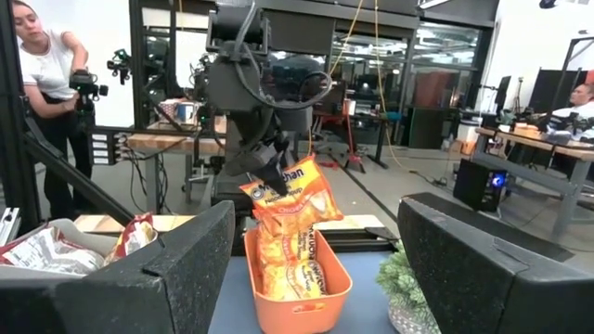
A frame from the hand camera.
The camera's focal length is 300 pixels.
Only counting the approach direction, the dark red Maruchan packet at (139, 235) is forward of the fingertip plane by 299 mm.
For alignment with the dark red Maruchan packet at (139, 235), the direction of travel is left.
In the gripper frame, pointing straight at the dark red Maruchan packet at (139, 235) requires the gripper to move down.
